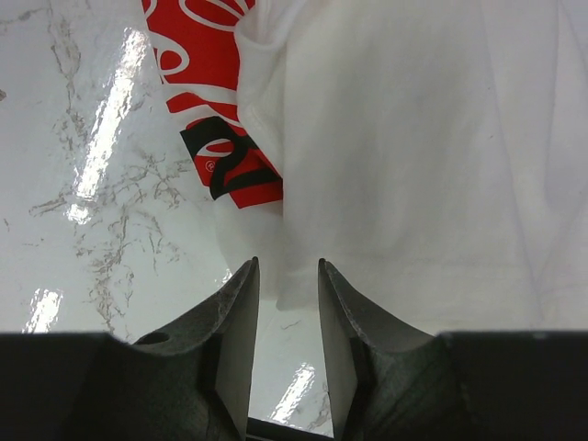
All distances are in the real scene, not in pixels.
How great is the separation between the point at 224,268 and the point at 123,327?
0.069 metres

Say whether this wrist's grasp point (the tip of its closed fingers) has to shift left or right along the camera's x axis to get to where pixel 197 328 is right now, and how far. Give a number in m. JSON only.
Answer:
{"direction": "left", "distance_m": 0.020}

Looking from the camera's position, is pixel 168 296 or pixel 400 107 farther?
pixel 168 296

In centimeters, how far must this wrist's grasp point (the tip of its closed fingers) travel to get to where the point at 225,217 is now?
3.7

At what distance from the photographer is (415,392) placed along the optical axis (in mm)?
44

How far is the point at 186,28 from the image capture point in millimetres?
143

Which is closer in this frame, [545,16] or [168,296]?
[545,16]

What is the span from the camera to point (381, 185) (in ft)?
0.515

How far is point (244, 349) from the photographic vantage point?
0.106 metres

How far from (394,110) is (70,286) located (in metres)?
0.188

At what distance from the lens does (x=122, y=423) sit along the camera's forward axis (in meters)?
0.039

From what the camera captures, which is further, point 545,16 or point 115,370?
point 545,16

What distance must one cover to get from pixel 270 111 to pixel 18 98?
11.3cm

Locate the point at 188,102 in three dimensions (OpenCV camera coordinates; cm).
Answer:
(-4.5, -5.2, 15.7)

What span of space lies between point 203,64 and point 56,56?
0.219 feet

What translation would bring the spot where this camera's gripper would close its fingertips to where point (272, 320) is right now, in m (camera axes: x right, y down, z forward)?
(-0.010, 0.040, 0.071)

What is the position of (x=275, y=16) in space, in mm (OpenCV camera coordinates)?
(-7, -84, 146)

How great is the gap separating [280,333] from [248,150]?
119 millimetres

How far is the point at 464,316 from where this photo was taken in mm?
174

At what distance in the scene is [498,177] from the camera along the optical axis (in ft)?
0.514

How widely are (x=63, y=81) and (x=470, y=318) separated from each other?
0.220 metres

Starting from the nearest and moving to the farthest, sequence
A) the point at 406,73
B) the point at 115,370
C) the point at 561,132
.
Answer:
the point at 115,370 → the point at 406,73 → the point at 561,132

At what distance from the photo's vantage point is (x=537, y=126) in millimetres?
161

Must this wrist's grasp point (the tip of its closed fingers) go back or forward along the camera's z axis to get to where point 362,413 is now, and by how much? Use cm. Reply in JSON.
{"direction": "back", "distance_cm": 8.4}

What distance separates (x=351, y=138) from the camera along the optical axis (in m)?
0.153

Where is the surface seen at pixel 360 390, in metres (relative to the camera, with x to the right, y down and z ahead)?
(0.012, 0.029, 0.061)

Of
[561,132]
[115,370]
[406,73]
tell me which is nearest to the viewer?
[115,370]
